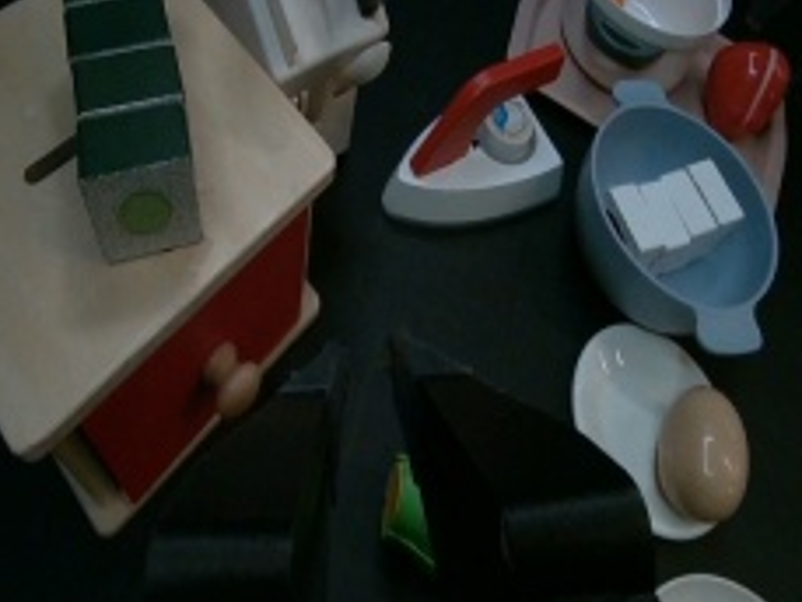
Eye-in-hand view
Q: Suppose a sheet of paper hides the photo's right half. Would most of the green block at pixel (141, 19) be hidden?
(A) no (B) yes
A: (A) no
Q: Turn the picture upside down. Is the green block at pixel (141, 19) now to the left or right of the red handle?
(A) left (B) right
A: (B) right
Q: Could the gripper sweep through the whole left half of the photo and hit the part of the small white dish at pixel (625, 379)?
(A) no (B) yes
A: (A) no
